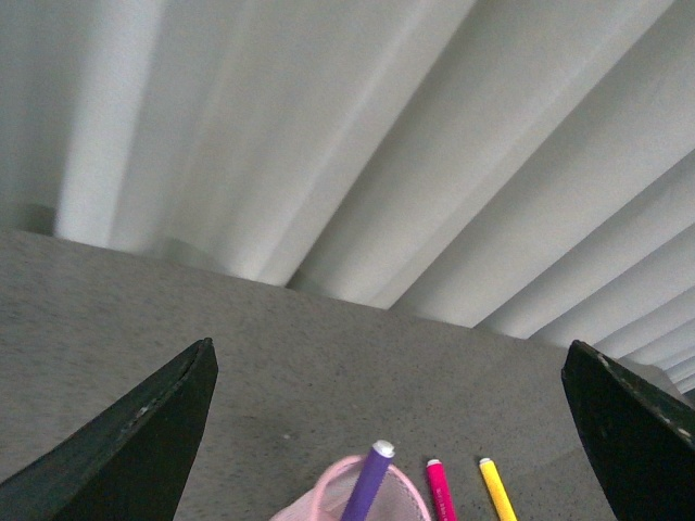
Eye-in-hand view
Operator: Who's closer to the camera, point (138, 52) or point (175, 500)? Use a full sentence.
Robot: Comparing how far point (138, 52) and point (175, 500) are from the camera, the nearer is point (175, 500).
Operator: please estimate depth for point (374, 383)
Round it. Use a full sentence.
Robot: Point (374, 383) lies at roughly 49 centimeters from the camera.
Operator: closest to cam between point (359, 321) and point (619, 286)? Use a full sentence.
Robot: Between point (359, 321) and point (619, 286), the one more in the foreground is point (359, 321).
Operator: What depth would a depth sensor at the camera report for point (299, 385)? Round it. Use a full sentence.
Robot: The camera depth at point (299, 385) is 43 centimeters.
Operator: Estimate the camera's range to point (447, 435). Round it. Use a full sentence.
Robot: From the lens, point (447, 435) is about 49 centimeters away.
